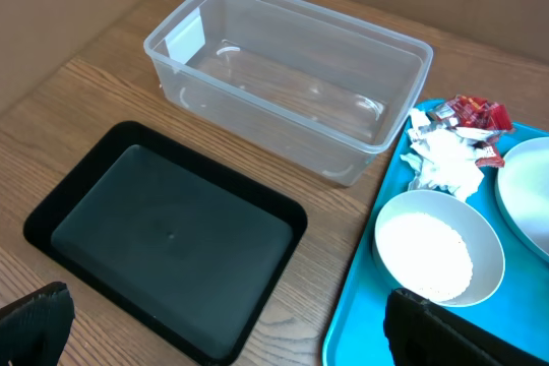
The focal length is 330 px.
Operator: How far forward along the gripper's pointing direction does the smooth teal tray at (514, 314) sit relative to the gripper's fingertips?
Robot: 17.0 cm.
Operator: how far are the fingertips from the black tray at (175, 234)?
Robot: 30.3 cm.
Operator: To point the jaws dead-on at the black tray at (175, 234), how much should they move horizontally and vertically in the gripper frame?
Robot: Left: 6.5 cm; down: 15.3 cm.
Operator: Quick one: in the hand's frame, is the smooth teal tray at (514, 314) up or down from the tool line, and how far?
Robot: Down: 19.3 cm.
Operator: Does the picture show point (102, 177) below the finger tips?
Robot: Nope.
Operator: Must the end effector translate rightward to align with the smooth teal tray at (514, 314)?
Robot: Yep.
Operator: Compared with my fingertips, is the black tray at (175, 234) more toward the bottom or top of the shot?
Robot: Top.
